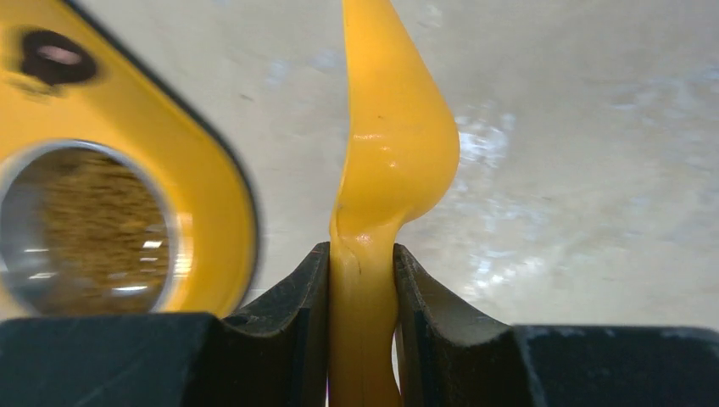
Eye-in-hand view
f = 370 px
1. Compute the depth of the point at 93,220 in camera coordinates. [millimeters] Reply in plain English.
The depth is 266 millimeters.
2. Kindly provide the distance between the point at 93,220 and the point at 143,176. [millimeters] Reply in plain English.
Straight line: 71 millimeters.
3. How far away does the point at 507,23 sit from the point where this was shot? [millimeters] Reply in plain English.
252 millimeters or so.
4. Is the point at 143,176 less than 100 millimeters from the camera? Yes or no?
No
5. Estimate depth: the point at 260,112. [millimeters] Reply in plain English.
Roughly 269 millimeters.
